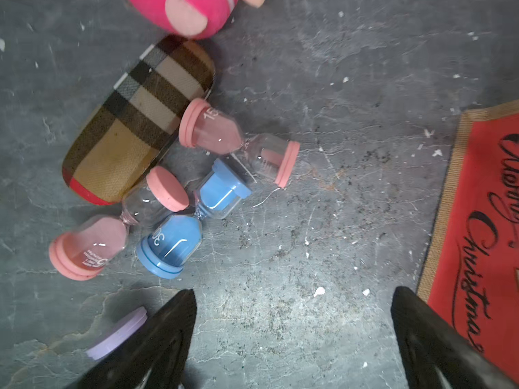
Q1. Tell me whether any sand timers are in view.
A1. Yes, there are.

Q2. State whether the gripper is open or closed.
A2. The gripper is open.

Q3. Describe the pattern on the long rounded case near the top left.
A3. Brown, black and cream plaid

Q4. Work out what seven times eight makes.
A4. Fifty-six

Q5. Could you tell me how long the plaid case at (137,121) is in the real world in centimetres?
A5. 16.0 centimeters

